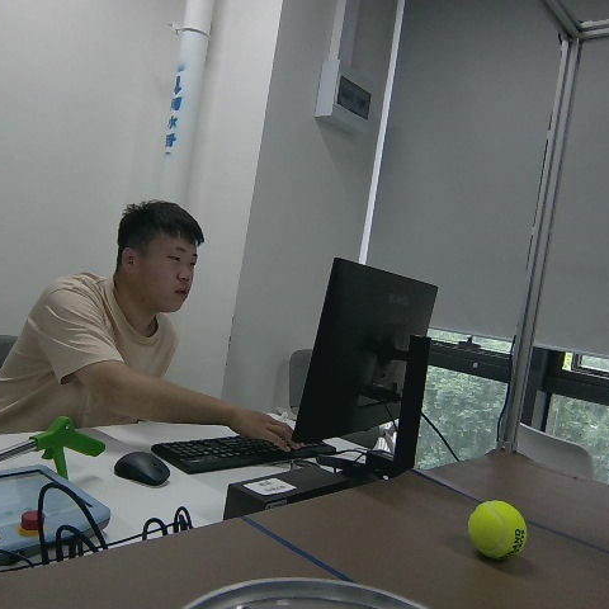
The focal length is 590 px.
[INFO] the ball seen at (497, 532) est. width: 2.7 in
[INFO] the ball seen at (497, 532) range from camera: 27.5 in
